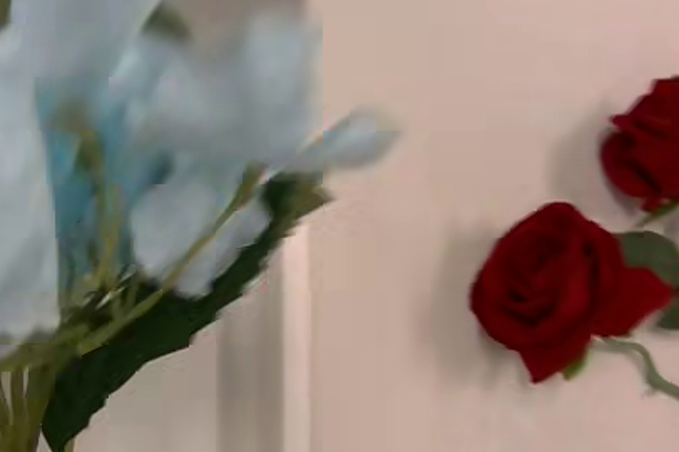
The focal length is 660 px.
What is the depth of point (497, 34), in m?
0.402
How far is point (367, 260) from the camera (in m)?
0.352
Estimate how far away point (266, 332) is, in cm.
30.1
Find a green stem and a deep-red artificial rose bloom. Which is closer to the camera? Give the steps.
Green stem: pixel (648, 367), depth ≈ 40.5 cm
Deep-red artificial rose bloom: pixel (546, 288), depth ≈ 32.1 cm
Comparison: 32.1 < 40.5
Answer: deep-red artificial rose bloom
